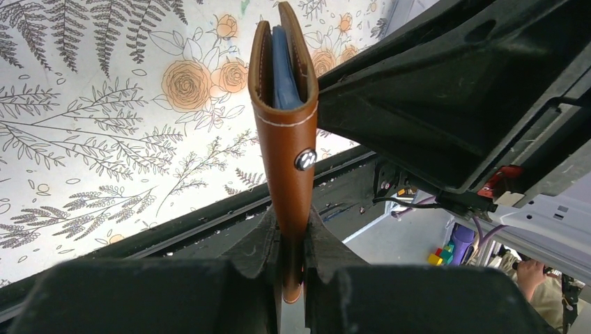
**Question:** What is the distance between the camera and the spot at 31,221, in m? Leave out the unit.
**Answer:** 0.202

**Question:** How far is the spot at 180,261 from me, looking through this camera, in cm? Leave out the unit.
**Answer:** 3.3

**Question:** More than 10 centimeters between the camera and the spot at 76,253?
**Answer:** Yes.

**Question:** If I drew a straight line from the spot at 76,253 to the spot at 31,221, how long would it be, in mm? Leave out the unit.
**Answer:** 40

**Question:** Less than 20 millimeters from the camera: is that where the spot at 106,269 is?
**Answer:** No.

